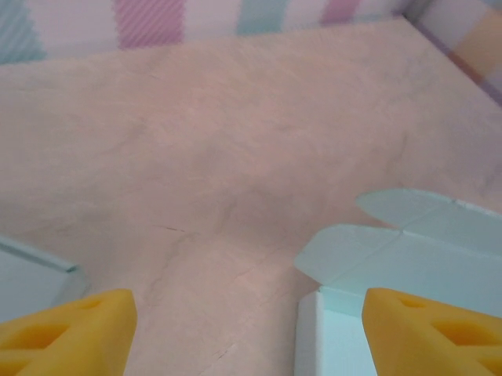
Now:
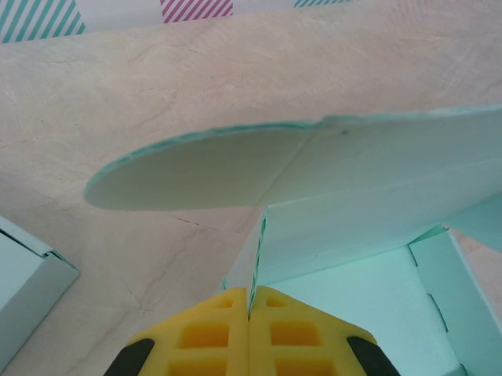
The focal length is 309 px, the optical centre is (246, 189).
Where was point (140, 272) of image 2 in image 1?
[142, 276]
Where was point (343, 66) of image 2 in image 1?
[281, 88]
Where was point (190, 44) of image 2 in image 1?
[148, 70]
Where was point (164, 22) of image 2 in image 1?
[119, 48]
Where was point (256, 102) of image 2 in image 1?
[215, 122]
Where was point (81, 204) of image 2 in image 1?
[76, 223]
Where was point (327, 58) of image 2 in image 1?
[268, 81]
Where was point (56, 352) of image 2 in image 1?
hidden
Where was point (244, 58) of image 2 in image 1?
[199, 83]
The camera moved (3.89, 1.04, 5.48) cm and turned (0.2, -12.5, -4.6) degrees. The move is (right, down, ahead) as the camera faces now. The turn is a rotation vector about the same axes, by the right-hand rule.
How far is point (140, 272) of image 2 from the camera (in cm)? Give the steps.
Match in image 1: (142, 276)
Lens distortion: small
With the camera's turn undone = (142, 276) rotated by (-0.2, 12.5, 4.6) degrees = (207, 267)
Disparity in x = 207 - 140 = 67 px
Pixels from centre = 207 - 246 = -39 px
Depth = (focal length * move right - pixels from centre * move ahead) / disparity = (309 * 3.89 - (-39) * 5.48) / 67 = (1202.01 - (-213.72)) / 67 = 1415.73 / 67 = 21.1 cm
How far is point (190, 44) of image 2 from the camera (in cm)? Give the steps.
Match in image 1: (148, 70)
Lens distortion: small
With the camera's turn undone = (148, 70) rotated by (-0.2, 12.5, 4.6) degrees = (228, 71)
Disparity in x = 228 - 190 = 38 px
Pixels from centre = 228 - 246 = -18 px
Depth = (focal length * move right - pixels from centre * move ahead) / disparity = (309 * 3.89 - (-18) * 5.48) / 38 = (1202.01 - (-98.64)) / 38 = 1300.65 / 38 = 34.2 cm
